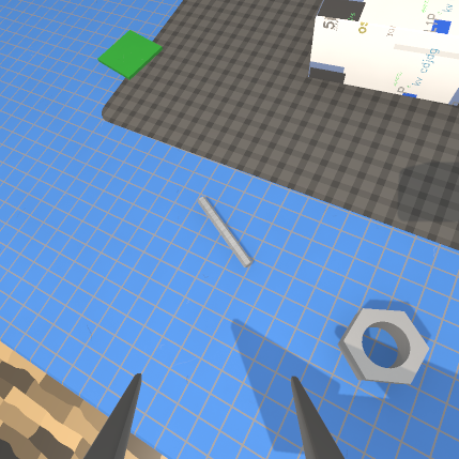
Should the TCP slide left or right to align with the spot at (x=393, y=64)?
right
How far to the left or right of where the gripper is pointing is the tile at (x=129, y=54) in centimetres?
left by 8.6 centimeters
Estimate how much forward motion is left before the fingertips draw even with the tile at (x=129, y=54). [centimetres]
26.6 centimeters
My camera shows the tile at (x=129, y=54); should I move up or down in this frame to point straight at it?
up
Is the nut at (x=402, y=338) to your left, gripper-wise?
no
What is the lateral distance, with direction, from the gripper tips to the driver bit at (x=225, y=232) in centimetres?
right by 0.5 centimeters
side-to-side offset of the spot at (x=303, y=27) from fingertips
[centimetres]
right by 7.7 centimeters
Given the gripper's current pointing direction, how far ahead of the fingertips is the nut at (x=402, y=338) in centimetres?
4.7 centimeters
